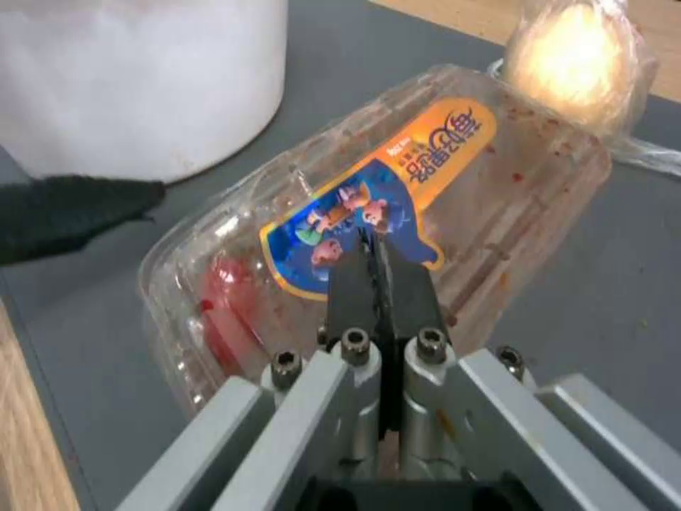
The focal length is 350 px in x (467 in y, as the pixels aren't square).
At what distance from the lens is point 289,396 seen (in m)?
0.073

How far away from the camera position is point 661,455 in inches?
2.40

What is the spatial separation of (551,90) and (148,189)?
0.239 meters

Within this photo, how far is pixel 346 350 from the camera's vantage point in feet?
0.302

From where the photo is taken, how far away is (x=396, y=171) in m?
0.180

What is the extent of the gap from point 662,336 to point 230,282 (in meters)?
0.191

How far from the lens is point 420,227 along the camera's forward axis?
0.165 metres

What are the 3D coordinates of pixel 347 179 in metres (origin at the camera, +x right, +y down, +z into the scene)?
(0.003, -0.029, 0.176)

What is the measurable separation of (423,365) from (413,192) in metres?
0.097

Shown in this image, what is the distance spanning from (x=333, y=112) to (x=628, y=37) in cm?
18.9

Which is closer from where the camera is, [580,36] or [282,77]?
[580,36]

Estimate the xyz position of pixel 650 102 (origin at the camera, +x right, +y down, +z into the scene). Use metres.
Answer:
(0.240, -0.089, 0.267)

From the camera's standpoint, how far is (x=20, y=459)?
0.428 ft

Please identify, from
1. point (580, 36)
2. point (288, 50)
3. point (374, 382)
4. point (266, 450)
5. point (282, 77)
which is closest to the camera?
point (266, 450)

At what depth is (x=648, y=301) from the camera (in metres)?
0.163

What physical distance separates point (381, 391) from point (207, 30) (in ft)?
0.538

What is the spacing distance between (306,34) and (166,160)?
209 mm

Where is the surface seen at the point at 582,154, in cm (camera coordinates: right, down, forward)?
(14.0, -4.4, 19.9)

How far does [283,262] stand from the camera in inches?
5.93

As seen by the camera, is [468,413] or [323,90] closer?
[468,413]

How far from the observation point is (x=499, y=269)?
0.527 feet

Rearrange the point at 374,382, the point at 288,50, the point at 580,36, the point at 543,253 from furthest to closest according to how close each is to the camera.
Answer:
the point at 288,50
the point at 580,36
the point at 543,253
the point at 374,382

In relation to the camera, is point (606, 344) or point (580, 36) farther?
point (580, 36)
